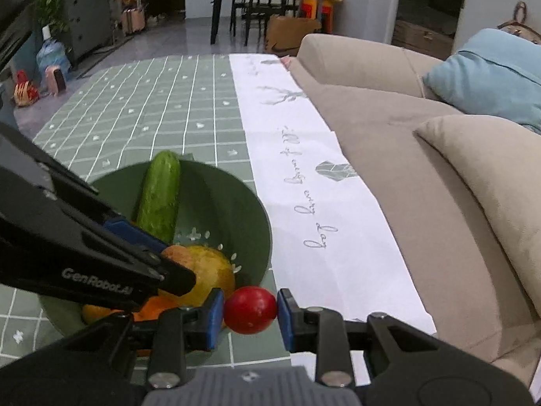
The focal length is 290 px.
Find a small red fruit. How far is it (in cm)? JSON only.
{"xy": [250, 312], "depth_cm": 13.3}
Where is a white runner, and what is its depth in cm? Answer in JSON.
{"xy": [337, 254], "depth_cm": 30.5}
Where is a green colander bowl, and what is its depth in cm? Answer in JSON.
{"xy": [221, 215], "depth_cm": 28.7}
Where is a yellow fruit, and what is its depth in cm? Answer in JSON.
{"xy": [212, 270], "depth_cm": 21.8}
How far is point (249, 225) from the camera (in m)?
0.249
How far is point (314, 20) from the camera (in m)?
1.980
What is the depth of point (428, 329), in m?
0.240
